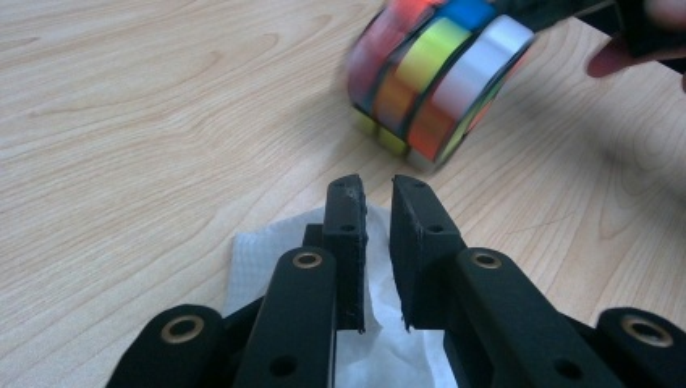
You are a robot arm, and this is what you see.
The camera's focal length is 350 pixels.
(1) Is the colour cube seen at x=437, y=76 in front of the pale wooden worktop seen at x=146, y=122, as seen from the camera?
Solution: yes
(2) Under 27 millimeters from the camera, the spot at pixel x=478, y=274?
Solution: no
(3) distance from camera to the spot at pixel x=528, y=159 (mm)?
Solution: roughly 203 millimeters
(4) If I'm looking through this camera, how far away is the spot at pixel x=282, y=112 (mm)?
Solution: roughly 189 millimeters
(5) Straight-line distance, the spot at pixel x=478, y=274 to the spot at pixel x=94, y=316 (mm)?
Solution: roughly 124 millimeters
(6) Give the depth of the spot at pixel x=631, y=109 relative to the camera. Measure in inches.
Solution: roughly 10.1 inches
